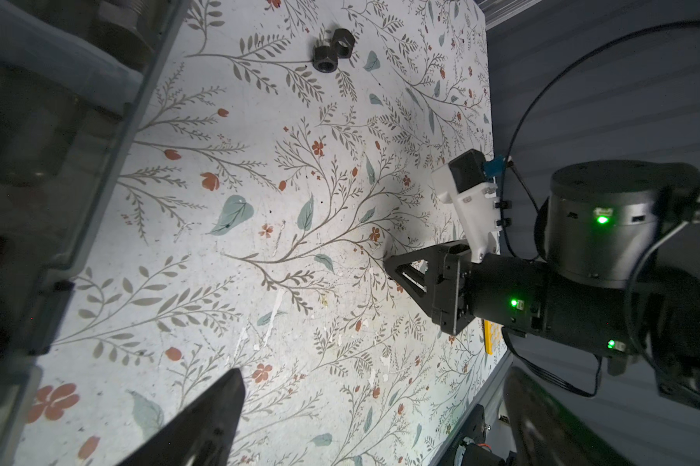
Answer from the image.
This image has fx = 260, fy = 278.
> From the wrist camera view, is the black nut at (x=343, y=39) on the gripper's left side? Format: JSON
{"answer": true}
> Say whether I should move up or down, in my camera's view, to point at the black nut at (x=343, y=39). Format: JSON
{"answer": "up"}
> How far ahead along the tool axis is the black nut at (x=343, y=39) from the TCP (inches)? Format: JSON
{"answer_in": 9.2}
